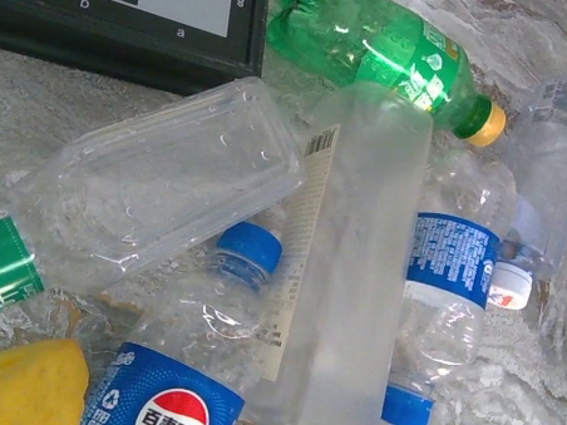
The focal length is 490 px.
Is it accurate to tell a viewer of this photo that the Pepsi bottle at (163, 408) sits on the right side of the tall frosted bottle at (314, 404)?
No.
Should the gripper head right in the camera's view if it wants to get sideways closer to the Pepsi bottle at (163, 408)?
No.
At a constant speed, which of the green bottle at (343, 31) or the Pepsi bottle at (163, 408) would the camera reach later if heading straight for it?
The green bottle.
